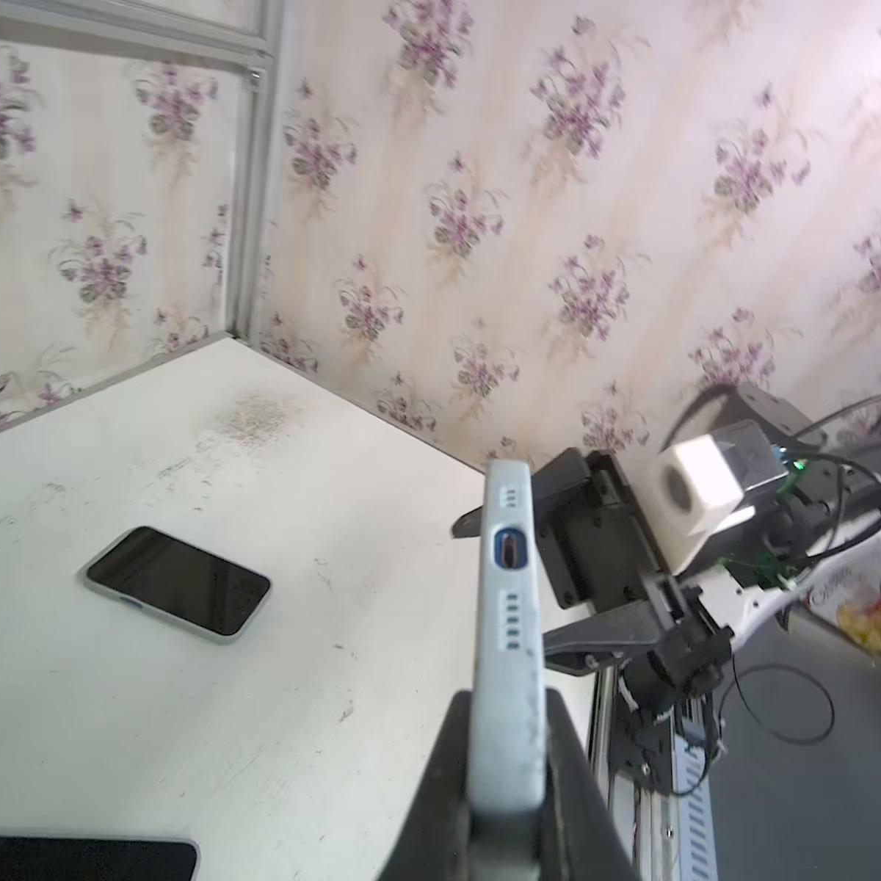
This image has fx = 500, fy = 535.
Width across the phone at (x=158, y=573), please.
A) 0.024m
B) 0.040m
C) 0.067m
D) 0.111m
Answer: C
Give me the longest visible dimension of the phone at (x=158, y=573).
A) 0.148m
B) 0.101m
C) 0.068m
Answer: A
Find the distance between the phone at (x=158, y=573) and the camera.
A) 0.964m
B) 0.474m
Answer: B
